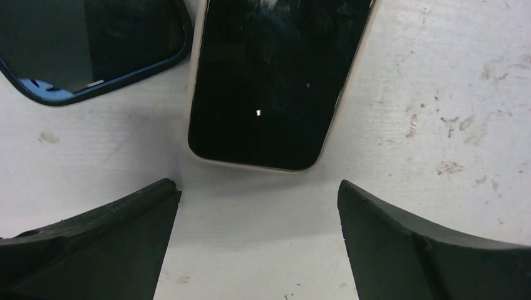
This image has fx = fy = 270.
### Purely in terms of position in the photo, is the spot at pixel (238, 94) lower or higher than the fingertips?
higher

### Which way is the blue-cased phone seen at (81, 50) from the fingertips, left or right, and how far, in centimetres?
6.7 centimetres to the left

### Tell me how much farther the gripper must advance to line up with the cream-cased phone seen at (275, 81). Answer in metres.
0.024 metres

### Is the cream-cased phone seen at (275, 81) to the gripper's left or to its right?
right

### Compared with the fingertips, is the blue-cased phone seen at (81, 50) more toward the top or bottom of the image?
top

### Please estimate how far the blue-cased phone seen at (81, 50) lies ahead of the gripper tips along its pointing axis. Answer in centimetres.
1.6 centimetres

